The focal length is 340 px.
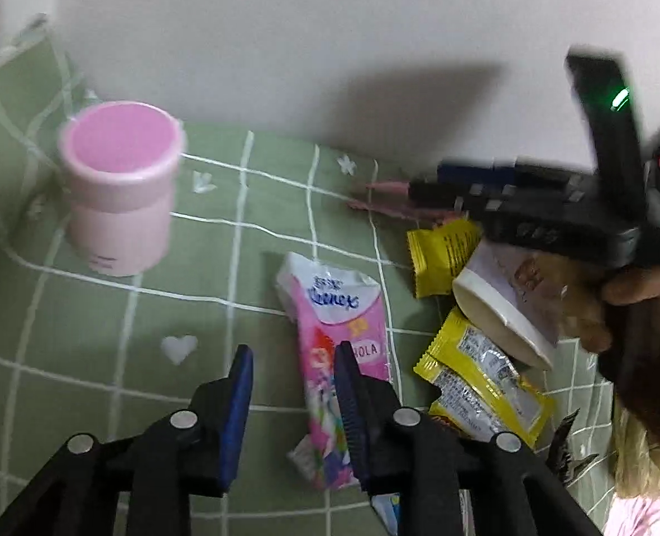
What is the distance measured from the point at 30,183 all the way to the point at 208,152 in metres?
0.107

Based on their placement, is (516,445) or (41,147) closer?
(516,445)

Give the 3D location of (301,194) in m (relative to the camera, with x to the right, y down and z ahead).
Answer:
(-0.017, -0.047, 0.213)

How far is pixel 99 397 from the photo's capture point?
100 mm

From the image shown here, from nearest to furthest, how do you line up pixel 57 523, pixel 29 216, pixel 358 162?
1. pixel 57 523
2. pixel 29 216
3. pixel 358 162

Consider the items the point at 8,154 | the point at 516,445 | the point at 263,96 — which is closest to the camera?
the point at 516,445

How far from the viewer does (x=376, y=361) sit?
0.535ft

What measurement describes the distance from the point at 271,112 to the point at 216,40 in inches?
2.51

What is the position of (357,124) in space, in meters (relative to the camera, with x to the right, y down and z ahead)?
(0.022, -0.103, 0.232)

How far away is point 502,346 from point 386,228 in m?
0.114

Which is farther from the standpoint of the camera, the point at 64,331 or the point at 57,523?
the point at 64,331

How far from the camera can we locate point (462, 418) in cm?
17.1

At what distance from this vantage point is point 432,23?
0.553 ft

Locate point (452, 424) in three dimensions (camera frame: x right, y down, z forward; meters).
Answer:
(0.071, 0.086, 0.171)

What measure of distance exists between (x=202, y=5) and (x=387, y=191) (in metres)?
0.172

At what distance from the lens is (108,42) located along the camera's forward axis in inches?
5.61

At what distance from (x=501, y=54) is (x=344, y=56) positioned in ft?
0.378

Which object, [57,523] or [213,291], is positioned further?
[213,291]

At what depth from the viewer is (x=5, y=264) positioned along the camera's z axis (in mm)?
98

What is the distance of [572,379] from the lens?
26.7 centimetres

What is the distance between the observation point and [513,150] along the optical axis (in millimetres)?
264

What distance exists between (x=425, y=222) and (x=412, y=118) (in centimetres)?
8.1

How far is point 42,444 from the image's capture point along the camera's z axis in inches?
3.07
